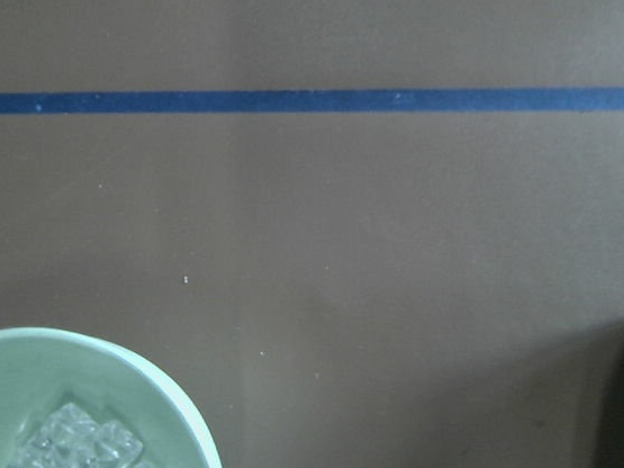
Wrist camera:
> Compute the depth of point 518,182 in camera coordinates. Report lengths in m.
Its depth is about 0.226 metres.
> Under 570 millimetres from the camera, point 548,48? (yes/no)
Yes.
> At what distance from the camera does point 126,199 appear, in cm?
Roughly 23.7 centimetres.
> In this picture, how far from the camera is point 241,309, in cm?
22.9 centimetres from the camera.
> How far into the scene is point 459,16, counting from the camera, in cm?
Roughly 23.4 centimetres.
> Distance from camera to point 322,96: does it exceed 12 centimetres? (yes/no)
Yes.
